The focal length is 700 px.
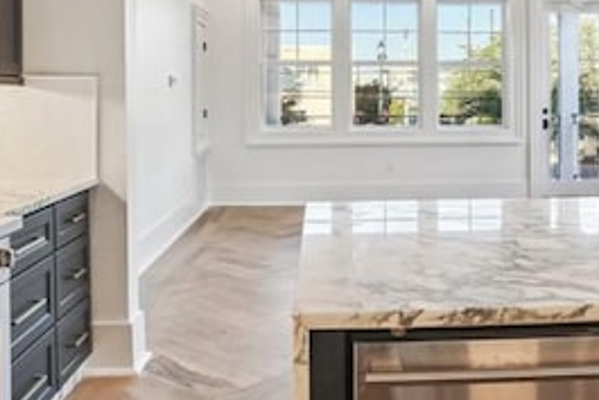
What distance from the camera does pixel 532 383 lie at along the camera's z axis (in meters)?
1.23

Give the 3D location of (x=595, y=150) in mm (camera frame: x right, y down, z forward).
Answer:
(3474, -576, 7818)

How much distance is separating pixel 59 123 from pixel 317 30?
484 centimetres

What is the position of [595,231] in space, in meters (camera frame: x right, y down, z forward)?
(0.79, 0.08, 1.81)

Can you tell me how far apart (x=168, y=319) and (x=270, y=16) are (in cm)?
441

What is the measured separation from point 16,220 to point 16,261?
0.25 metres

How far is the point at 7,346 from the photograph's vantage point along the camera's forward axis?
7.58 ft

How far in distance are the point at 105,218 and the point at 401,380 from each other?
2.35 metres

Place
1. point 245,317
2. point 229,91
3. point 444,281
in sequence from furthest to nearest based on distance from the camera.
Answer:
point 229,91 → point 245,317 → point 444,281

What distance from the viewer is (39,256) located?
277cm

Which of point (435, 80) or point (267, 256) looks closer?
point (267, 256)

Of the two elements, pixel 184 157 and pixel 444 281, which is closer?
pixel 444 281

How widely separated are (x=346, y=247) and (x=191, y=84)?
5073 mm

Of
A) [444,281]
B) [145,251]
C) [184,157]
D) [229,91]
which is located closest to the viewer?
[444,281]

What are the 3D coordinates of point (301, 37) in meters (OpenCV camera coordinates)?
(0.04, -1.83, 7.66)

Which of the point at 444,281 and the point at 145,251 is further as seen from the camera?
the point at 145,251

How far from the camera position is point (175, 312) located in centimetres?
426

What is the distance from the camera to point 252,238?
616cm

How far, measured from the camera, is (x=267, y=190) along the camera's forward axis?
25.6ft

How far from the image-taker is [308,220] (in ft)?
6.76

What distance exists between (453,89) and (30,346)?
5934 millimetres

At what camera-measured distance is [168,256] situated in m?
5.63

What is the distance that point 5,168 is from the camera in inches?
127
